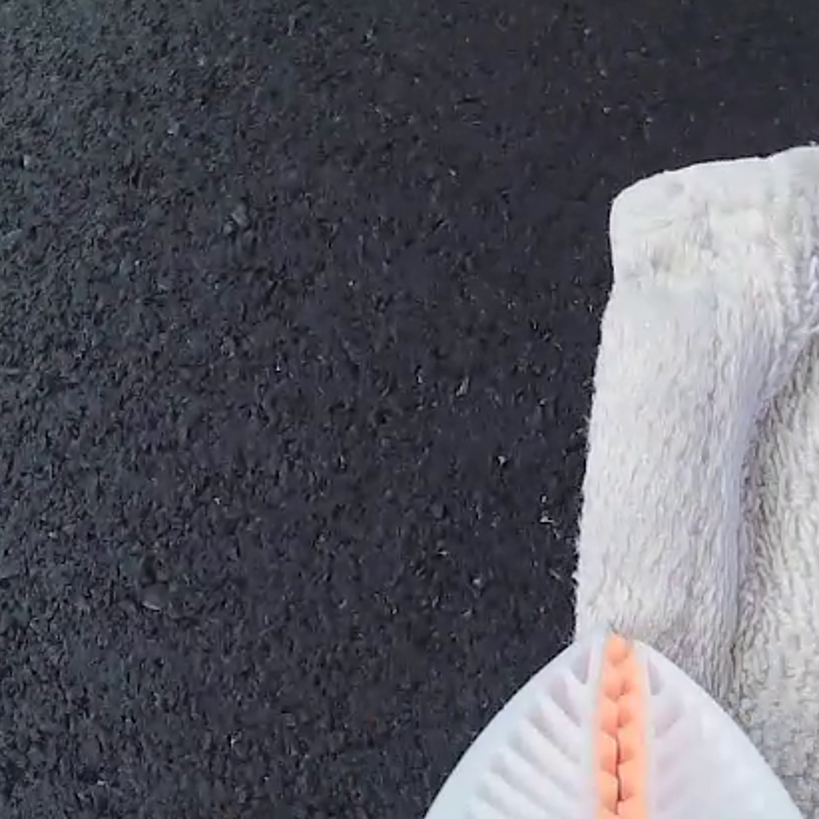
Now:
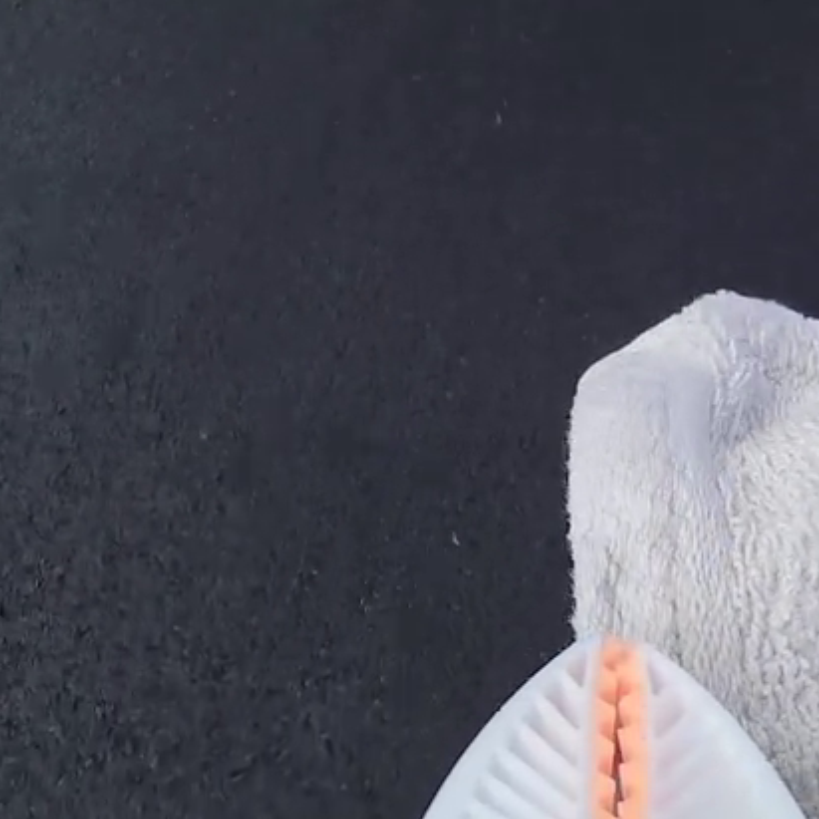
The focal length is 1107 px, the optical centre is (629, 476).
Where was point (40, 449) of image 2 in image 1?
out of view
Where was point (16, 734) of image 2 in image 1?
out of view
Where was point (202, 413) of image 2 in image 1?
out of view
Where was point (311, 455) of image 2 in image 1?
out of view
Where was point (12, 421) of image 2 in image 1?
out of view
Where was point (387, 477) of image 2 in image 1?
out of view
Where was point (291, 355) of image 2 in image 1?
out of view
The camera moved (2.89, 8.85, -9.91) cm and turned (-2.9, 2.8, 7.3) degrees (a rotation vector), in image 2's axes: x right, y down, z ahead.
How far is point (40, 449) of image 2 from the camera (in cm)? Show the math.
Match in image 1: out of view, so can't triangulate
Depth by eye ~ 18.8 cm
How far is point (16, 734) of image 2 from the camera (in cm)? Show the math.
Match in image 1: out of view, so can't triangulate
Depth by eye ~ 17.5 cm
